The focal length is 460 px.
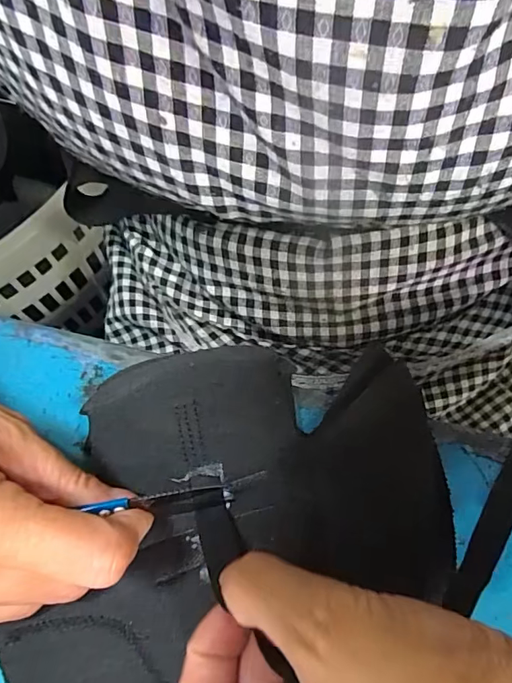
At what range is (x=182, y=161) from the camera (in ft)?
0.628

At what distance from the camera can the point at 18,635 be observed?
0.530ft

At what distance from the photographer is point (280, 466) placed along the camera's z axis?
18.6 centimetres

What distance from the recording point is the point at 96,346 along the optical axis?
0.787ft

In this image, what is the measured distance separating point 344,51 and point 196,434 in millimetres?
141

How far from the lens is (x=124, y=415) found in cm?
20.5

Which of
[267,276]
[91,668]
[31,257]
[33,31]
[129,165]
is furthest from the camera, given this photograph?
[31,257]

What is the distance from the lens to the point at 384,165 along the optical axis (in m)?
0.164

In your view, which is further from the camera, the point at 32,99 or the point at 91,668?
the point at 32,99

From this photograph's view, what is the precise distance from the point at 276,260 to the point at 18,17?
131mm

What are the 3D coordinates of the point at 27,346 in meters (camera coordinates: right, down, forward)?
(-0.113, 0.007, 0.244)

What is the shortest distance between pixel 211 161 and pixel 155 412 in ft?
0.339

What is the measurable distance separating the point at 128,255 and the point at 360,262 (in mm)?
196

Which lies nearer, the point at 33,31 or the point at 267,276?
the point at 33,31

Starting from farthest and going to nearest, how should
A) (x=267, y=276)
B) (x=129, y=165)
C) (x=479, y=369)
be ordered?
(x=479, y=369), (x=267, y=276), (x=129, y=165)

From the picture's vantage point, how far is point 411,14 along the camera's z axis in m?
0.126

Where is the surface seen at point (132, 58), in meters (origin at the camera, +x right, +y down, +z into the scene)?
(-0.038, -0.087, 0.170)

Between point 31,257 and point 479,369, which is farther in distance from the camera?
point 31,257

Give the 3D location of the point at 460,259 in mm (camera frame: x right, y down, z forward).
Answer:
(109, -40, 242)

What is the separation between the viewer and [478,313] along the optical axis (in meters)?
0.280

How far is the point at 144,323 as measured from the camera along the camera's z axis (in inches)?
13.45

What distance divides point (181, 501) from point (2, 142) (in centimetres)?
64.6

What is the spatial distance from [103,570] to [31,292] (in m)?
0.422
